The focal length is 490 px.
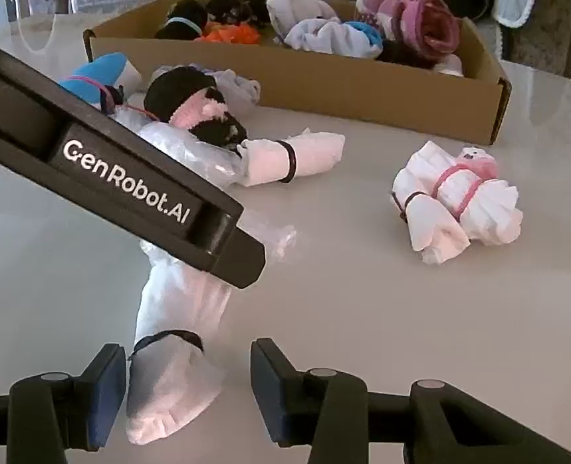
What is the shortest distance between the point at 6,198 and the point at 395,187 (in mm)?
212

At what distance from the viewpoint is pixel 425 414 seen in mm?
83

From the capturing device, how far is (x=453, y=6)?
104.2 cm

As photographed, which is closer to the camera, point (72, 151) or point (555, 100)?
point (72, 151)

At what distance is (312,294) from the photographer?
0.203m

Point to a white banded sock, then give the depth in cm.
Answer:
(173, 353), 13.1 cm

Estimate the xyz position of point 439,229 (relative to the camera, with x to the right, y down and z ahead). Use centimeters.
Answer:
(7.1, -0.1, 21.9)

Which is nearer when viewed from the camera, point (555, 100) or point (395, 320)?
point (395, 320)

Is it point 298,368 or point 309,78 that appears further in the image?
point 309,78

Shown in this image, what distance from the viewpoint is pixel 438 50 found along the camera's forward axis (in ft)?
1.209

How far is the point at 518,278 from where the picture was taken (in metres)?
0.219

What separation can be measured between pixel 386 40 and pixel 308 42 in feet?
0.224

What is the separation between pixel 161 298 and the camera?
15.4cm

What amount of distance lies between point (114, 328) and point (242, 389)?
57mm

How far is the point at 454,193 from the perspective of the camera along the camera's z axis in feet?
0.779

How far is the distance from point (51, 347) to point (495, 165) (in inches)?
9.60

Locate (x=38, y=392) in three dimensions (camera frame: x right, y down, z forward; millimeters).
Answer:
(-46, 31, 82)

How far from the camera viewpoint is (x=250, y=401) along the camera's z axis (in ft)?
0.522
